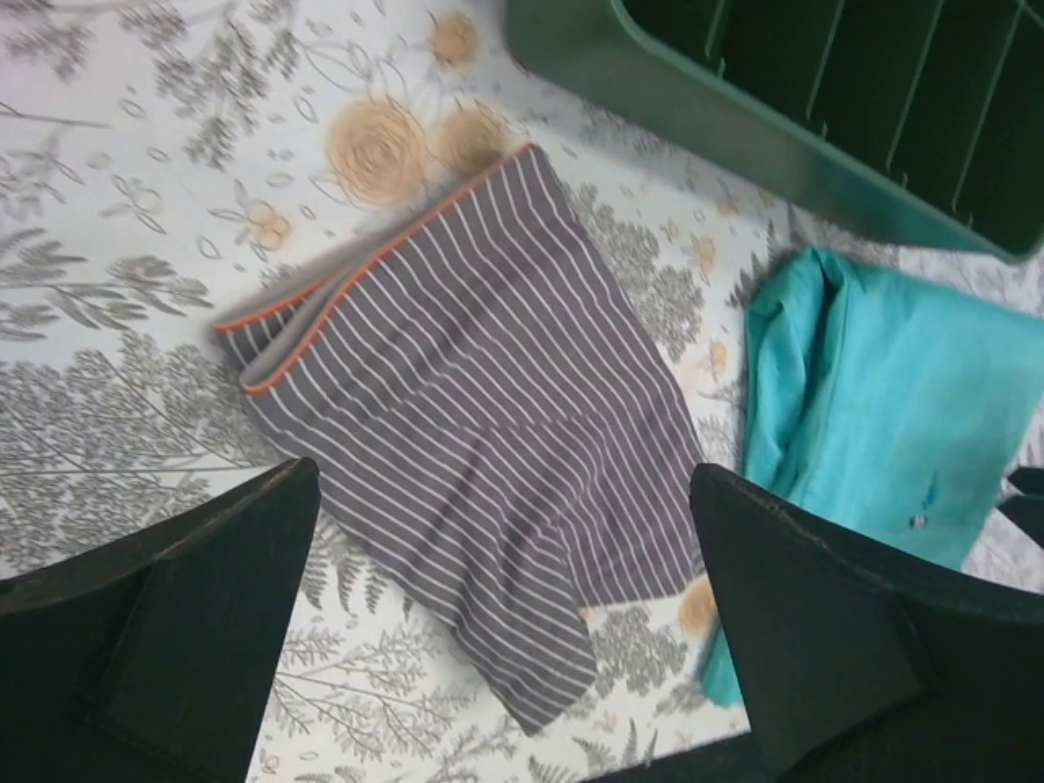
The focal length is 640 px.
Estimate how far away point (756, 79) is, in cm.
28.3
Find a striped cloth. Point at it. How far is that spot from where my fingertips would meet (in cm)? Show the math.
Where the fingertips would meet: pixel (503, 474), depth ≈ 14.9 cm
Striped cloth: pixel (473, 384), depth ≈ 28.2 cm
Ahead = object depth − fingertip depth = 28.2 − 14.9 = 13.3 cm
Right of the fingertips ≈ -1.4 cm
Down from the fingertips ≈ -2.4 cm
Straight-line distance = √(ahead² + right² + down²) = √(13.3² + (-1.4)² + (-2.4)²) = 13.6 cm
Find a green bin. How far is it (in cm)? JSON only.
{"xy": [889, 115], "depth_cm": 28.8}
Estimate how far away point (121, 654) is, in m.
0.075
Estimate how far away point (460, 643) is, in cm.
29.9
